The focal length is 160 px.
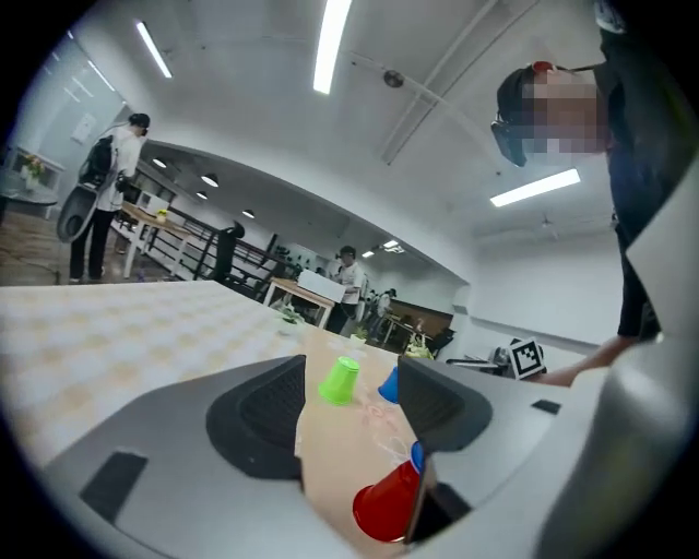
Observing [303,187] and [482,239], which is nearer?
[303,187]

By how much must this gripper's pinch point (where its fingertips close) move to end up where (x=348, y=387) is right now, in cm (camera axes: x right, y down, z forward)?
(-1.4, 15.4, 17.0)

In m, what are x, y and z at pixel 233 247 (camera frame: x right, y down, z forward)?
(-1.425, -0.367, 1.711)

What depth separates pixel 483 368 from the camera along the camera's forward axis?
24.5 cm

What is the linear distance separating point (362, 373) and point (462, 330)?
3.490m

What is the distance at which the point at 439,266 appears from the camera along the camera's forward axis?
310.3 cm

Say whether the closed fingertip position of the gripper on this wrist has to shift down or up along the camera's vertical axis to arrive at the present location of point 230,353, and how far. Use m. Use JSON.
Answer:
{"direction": "down", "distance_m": 0.096}

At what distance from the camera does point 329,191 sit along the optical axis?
8.126 feet

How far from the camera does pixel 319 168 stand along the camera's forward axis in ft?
8.034

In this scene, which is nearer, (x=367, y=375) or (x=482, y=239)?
(x=367, y=375)

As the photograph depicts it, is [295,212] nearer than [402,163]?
No

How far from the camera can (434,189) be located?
9.302ft

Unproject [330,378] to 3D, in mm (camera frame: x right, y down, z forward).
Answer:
(-42, 195, 289)

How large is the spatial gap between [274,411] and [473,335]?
12.583 feet

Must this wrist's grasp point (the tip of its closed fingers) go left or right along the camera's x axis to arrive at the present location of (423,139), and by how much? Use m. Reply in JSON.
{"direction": "right", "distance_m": 1.075}

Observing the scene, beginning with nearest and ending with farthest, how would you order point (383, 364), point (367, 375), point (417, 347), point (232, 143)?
point (367, 375) → point (383, 364) → point (417, 347) → point (232, 143)

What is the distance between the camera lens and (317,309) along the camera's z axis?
346.1cm

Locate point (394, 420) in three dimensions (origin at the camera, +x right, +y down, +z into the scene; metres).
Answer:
(0.086, 0.290, 0.266)

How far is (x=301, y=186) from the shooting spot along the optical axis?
237.1 cm

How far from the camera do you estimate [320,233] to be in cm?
536.3

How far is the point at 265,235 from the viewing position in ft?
17.257

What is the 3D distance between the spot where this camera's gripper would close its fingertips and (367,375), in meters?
0.415

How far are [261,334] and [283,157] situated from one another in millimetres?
3026

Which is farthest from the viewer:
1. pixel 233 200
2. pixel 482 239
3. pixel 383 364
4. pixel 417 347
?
pixel 233 200

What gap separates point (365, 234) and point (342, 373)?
5478mm

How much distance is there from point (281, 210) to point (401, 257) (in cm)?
468.0

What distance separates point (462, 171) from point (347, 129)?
212.6cm
